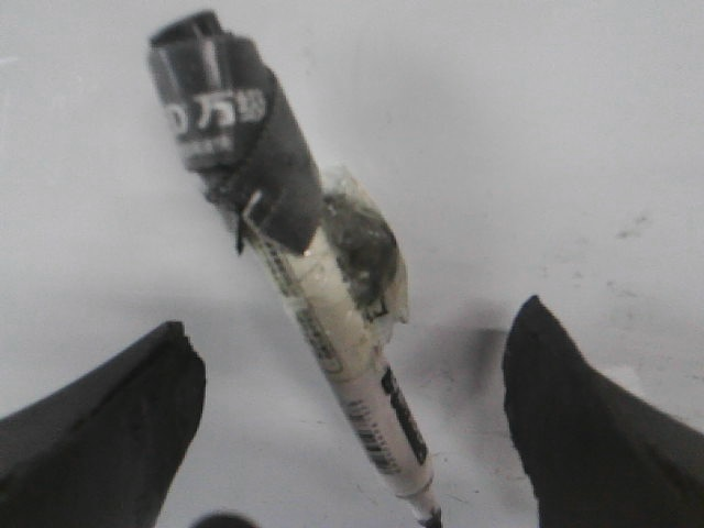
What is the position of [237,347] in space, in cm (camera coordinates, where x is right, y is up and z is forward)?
(-3.4, -3.2, 16.0)

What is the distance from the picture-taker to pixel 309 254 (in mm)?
105

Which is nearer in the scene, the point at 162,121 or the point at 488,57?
the point at 488,57

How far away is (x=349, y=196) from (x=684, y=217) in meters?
0.073

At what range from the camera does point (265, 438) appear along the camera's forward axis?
0.573 feet

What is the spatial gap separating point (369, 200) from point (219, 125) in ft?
0.152

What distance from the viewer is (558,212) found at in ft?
0.403

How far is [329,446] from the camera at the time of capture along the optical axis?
17.0 centimetres

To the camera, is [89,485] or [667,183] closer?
[89,485]

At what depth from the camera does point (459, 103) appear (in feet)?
0.383

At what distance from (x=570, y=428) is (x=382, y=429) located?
45 mm

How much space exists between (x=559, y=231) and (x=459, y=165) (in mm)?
28

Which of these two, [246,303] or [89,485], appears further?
[246,303]

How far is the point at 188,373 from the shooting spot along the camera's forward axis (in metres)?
0.116

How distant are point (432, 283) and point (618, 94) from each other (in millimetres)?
59

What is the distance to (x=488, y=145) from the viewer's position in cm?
11.9

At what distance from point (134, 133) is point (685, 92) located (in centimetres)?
12.4

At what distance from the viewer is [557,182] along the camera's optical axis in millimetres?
120

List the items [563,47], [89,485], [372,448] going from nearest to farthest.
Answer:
[89,485] → [563,47] → [372,448]

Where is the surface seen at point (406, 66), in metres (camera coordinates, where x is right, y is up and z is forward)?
(0.011, 0.037, 0.115)

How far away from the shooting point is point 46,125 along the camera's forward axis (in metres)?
0.140

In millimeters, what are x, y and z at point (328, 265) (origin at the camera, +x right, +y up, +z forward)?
(-5, -5, 109)

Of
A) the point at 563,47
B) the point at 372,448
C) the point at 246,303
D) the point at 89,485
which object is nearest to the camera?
the point at 89,485
